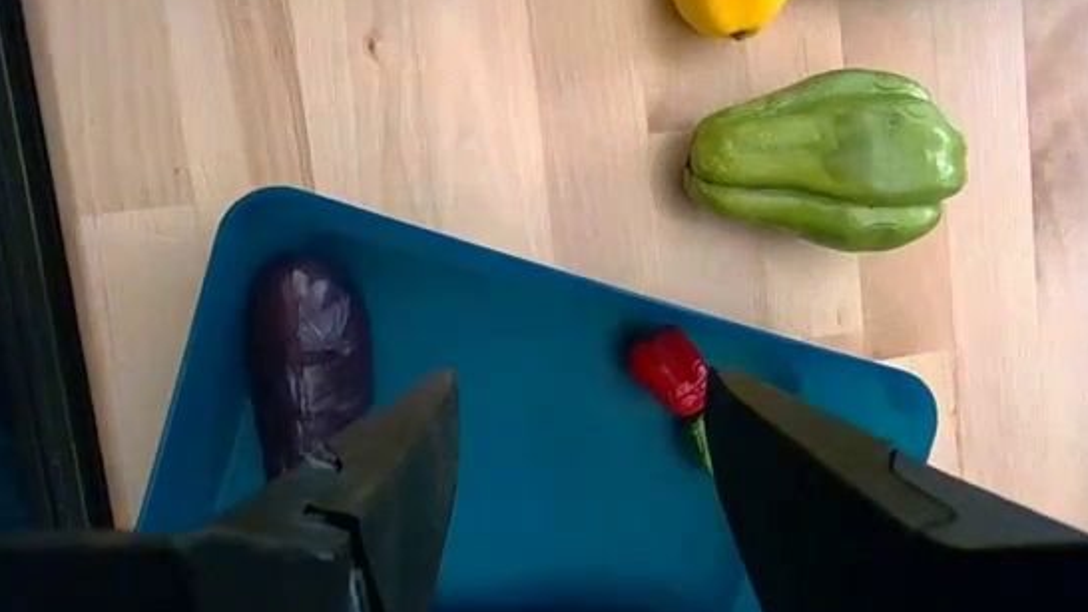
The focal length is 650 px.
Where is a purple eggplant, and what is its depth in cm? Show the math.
Pixel: (307, 353)
Opposite edges: (251, 372), (370, 358)
Span in pixels = sqrt((370 - 251)^2 + (372 - 358)^2) = 120 px
Physical span ≈ 4.0 cm
Distance = focal length * physical span / span in pixels = 650 * 4.0 / 120 = 21.7 cm
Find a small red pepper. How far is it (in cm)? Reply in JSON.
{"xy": [672, 369], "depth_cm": 26.9}
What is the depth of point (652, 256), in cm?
28.6
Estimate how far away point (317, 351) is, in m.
0.222
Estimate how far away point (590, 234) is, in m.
0.282
